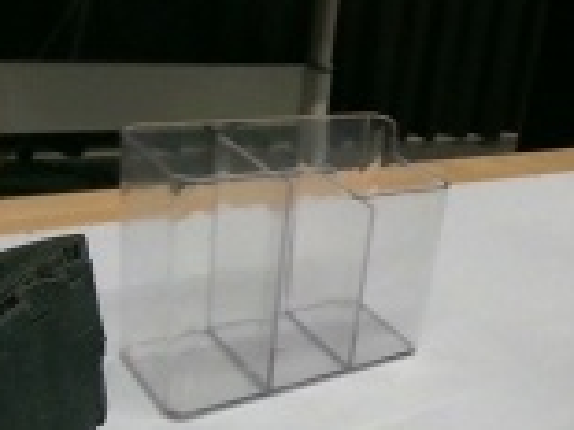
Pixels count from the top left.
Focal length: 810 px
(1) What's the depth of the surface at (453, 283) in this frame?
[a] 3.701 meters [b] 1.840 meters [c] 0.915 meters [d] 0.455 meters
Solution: d
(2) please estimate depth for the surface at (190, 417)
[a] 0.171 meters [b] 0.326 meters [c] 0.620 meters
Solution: b
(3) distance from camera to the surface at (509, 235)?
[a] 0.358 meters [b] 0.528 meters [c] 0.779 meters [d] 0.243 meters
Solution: b
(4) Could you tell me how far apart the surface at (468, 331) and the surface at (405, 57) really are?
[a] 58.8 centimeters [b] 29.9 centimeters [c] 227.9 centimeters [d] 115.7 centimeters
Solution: c
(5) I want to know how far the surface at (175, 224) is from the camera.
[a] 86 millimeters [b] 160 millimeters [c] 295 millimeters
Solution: c
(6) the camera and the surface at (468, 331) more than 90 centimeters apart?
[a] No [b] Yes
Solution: a
